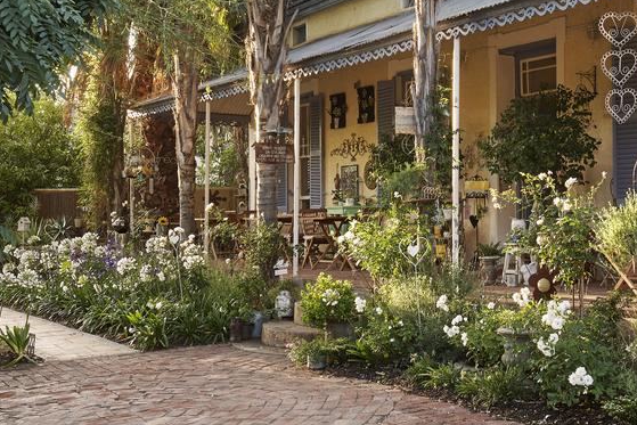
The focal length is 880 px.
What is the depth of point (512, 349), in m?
5.965
